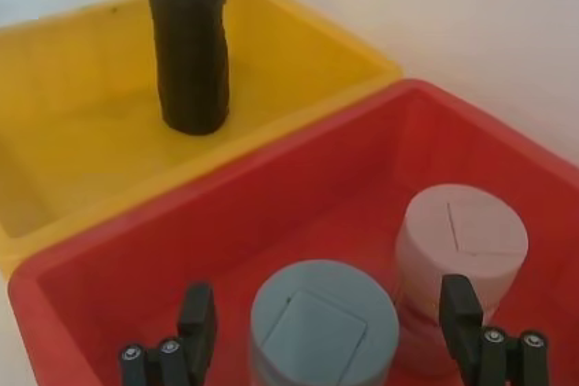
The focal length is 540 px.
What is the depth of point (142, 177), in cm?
33.8
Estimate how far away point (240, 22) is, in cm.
41.9
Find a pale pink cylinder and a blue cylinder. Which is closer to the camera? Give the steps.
Pale pink cylinder: pixel (463, 235), depth ~ 21.7 cm
Blue cylinder: pixel (323, 327), depth ~ 18.0 cm
Comparison: 18.0 < 21.7
Answer: blue cylinder
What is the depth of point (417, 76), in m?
0.416
